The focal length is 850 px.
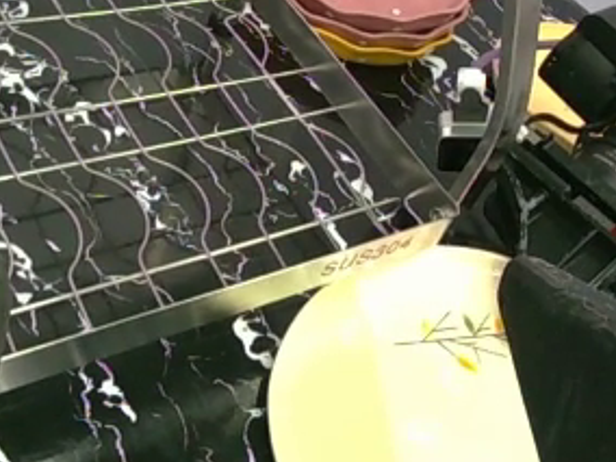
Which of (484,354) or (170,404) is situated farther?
(484,354)

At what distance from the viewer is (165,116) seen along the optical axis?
58.2 centimetres

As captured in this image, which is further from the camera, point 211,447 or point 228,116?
point 228,116

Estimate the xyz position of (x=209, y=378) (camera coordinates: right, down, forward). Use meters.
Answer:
(-0.054, 0.080, 0.466)

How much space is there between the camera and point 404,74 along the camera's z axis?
2.321 ft

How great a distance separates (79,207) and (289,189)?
5.67 inches

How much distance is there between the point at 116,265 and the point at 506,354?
24.4 cm

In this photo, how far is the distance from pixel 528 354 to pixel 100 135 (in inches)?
17.82

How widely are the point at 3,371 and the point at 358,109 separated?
1.081ft

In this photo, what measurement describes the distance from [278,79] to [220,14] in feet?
0.27

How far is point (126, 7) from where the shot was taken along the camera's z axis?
2.105 ft

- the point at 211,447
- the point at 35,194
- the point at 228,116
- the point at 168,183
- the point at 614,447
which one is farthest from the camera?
the point at 228,116

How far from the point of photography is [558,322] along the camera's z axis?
0.13 metres

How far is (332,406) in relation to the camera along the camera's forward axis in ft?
1.55

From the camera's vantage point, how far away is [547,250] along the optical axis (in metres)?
0.51

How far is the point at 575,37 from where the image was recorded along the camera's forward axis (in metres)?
0.55

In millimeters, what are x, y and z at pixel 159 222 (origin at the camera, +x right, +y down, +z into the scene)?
(-92, -6, 522)

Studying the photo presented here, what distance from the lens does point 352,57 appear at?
682 mm

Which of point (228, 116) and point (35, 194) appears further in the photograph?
point (228, 116)

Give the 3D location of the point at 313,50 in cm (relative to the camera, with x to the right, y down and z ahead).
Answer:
(0.4, -14.2, 65.7)

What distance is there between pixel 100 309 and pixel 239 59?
26.0cm

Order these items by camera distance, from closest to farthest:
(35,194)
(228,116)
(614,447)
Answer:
(614,447) → (35,194) → (228,116)

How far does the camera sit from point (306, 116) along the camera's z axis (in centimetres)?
62.9
